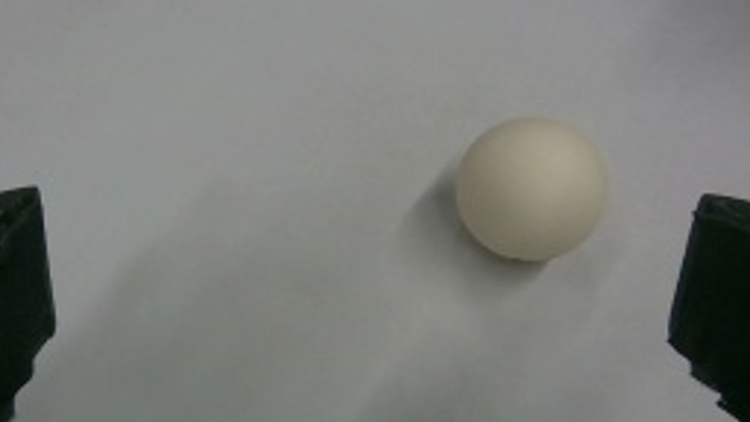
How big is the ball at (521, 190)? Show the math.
True size ≈ 3.9 cm
Edge pixels: (455, 190), (607, 190)
Size in pixels = 607 - 455 = 152 px
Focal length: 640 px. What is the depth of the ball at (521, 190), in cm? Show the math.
Depth = focal length × true size / size in pixels = 640 × 3.9 / 152 = 16.4 cm
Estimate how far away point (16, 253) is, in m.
0.075
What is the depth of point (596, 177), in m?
0.166
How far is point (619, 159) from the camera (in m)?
0.208
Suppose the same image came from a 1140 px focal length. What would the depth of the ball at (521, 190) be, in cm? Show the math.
Depth = focal length × true size / size in pixels = 1140 × 3.9 / 152 = 29.2 cm
